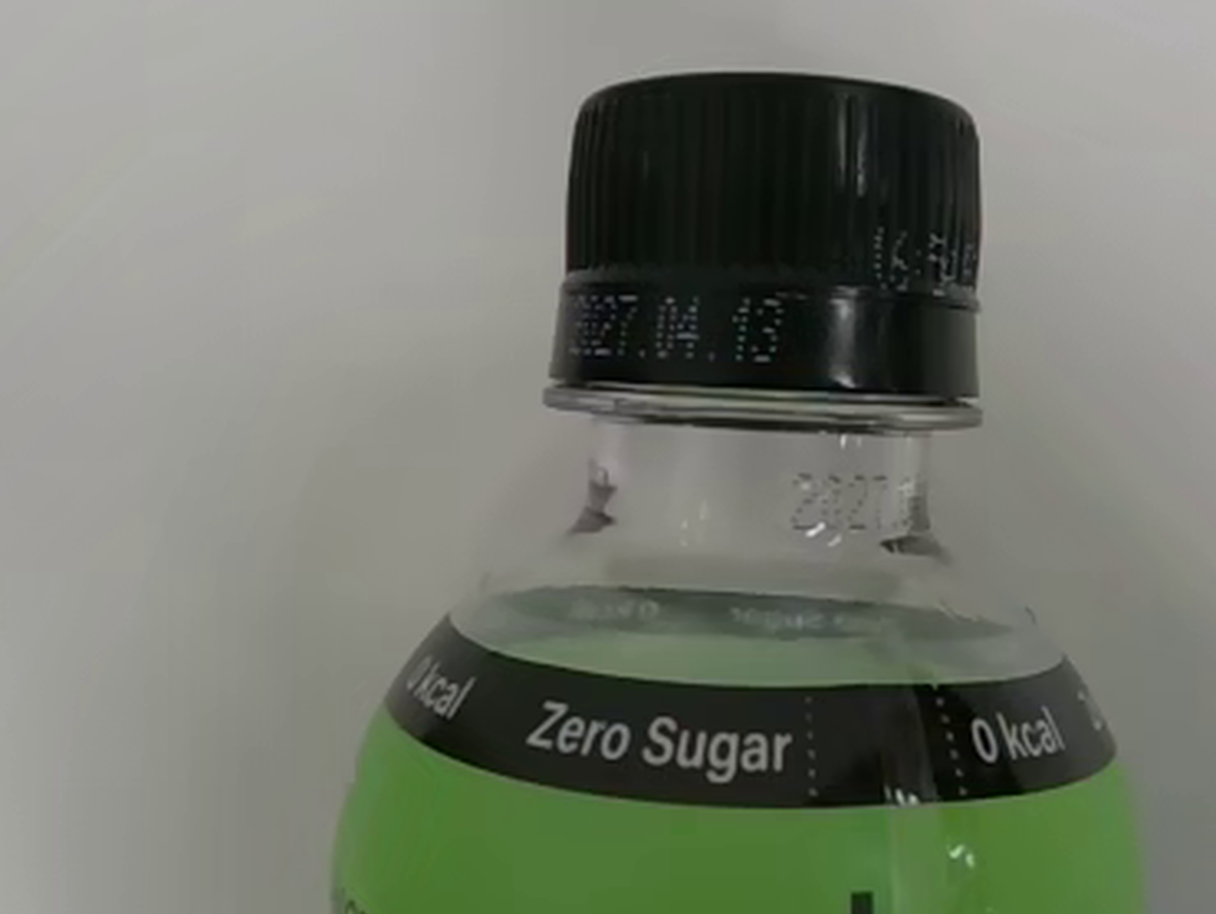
The object referred to as the black ridged cap is roughly 3.3 cm long.
Edge to edge, the black ridged cap spans 2.3 cm.
